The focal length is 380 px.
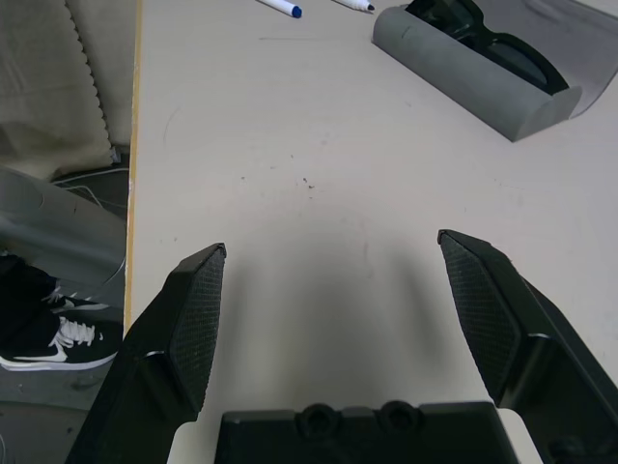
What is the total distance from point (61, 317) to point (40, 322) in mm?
44

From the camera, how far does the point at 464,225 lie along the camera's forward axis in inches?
7.51

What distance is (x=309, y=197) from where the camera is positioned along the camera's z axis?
20.0 centimetres

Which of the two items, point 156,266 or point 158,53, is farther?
point 158,53

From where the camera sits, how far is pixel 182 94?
0.25m

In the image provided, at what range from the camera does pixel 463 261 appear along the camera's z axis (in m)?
0.11

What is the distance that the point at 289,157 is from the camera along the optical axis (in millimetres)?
217

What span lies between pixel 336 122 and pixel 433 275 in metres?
0.11

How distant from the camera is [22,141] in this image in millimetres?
936

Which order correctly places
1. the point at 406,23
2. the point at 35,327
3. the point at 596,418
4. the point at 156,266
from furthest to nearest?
the point at 35,327, the point at 406,23, the point at 156,266, the point at 596,418

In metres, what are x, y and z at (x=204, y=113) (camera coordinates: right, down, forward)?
(-0.064, -0.075, 0.240)

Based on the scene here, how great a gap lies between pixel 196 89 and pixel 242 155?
2.80 inches

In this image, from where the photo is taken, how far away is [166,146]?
0.722 ft

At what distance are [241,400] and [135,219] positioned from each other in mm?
100

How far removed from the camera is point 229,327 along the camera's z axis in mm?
163

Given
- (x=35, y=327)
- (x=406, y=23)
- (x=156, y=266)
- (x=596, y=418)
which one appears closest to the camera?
(x=596, y=418)

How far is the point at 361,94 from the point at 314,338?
17.0 centimetres

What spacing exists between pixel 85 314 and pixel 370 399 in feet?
2.51

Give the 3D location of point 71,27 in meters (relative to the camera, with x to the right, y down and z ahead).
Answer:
(-0.504, -0.441, 0.812)

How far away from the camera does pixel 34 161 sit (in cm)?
98.2

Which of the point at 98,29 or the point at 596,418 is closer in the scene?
the point at 596,418

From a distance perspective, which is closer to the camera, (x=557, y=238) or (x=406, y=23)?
(x=557, y=238)

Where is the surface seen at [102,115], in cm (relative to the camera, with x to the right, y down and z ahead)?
(-52.3, -30.0, 97.6)
